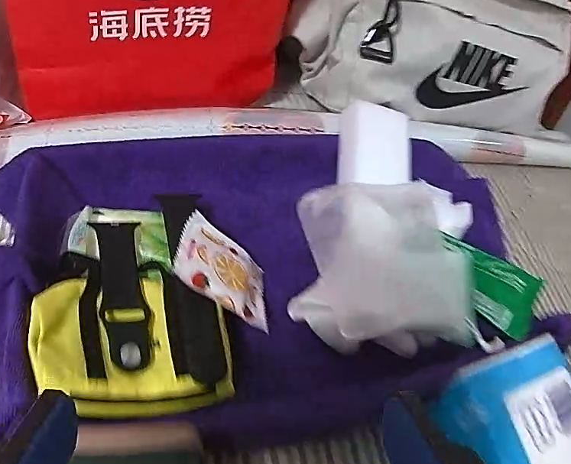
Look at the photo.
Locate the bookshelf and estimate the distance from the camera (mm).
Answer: I don't see any bookshelf in this image.
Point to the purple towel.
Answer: x=54, y=200
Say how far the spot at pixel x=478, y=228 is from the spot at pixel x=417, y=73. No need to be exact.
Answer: Just about 158 mm.
